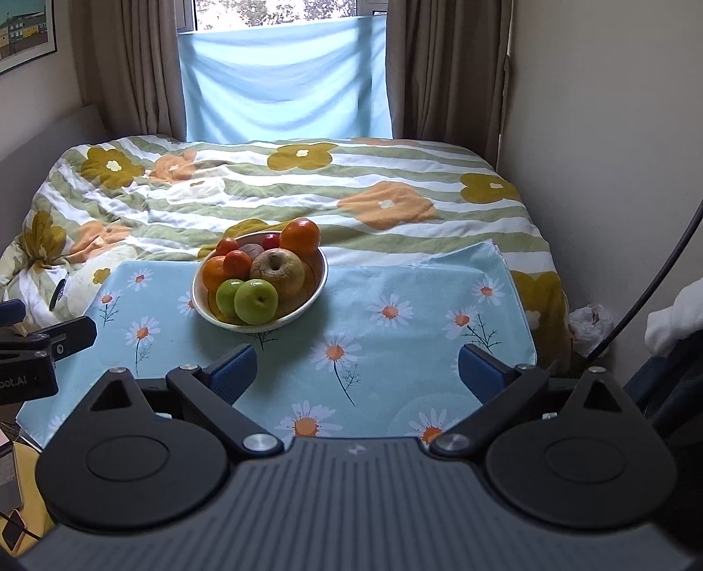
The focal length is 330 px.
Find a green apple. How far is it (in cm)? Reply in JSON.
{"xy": [255, 298], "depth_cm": 36.3}
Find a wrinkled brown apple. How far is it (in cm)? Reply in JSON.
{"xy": [279, 266], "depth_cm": 42.1}
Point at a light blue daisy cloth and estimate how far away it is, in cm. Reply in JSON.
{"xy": [367, 363], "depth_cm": 38.0}
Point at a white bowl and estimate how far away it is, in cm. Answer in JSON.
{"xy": [198, 290], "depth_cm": 43.4}
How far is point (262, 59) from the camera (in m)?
1.367
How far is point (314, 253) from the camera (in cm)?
47.6
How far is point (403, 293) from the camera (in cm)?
46.7
